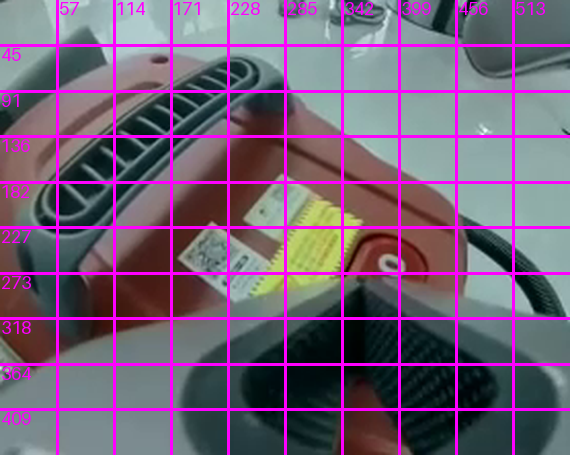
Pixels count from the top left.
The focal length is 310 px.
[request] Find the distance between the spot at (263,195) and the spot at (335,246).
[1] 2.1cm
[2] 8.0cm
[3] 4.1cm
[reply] 3
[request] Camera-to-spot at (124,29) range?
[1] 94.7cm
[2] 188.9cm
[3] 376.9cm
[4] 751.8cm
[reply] 1
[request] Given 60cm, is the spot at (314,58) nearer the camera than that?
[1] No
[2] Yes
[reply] 1
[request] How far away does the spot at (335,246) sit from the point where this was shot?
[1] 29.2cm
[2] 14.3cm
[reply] 2
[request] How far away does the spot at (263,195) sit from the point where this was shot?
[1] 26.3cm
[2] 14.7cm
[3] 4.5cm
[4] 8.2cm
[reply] 2
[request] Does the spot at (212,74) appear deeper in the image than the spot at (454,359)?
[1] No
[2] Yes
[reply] 2
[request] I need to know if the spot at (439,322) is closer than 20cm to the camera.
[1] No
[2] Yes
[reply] 2
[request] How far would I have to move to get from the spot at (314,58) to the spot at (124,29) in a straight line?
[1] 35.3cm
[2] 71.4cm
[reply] 2
